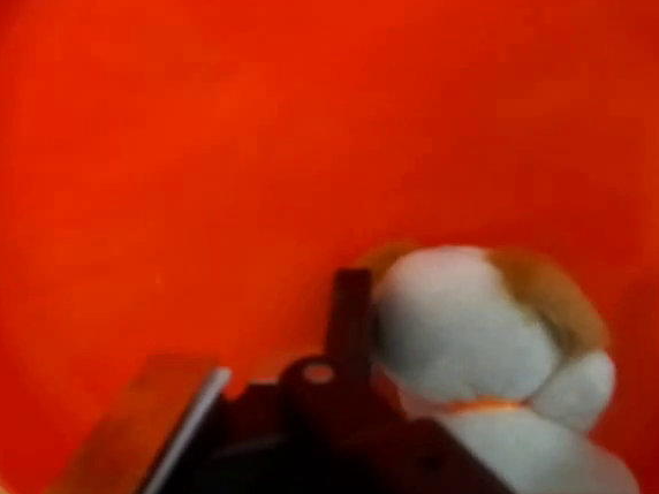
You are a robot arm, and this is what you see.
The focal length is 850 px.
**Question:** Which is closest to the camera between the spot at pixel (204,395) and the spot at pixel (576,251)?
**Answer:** the spot at pixel (204,395)

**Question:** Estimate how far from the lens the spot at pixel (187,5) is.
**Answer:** Close to 169 millimeters.

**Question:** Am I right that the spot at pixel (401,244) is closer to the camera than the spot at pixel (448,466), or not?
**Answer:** No.

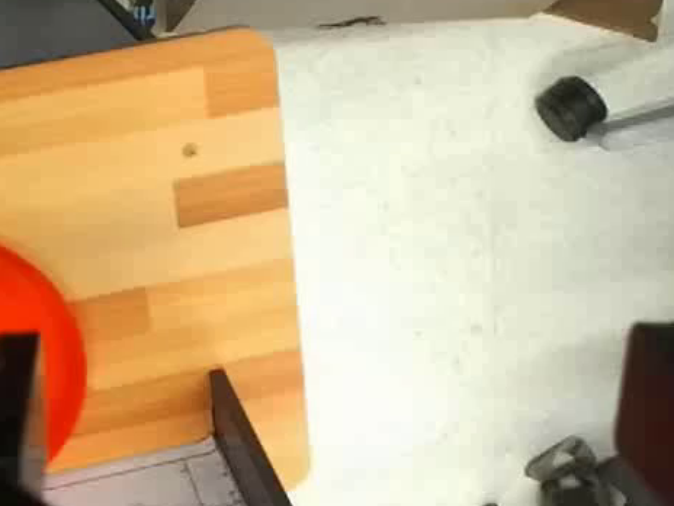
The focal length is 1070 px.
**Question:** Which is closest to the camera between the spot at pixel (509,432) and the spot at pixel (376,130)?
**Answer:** the spot at pixel (376,130)

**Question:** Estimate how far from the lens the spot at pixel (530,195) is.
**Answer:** Close to 1334 millimeters.

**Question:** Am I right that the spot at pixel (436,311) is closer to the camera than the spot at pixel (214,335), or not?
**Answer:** No.

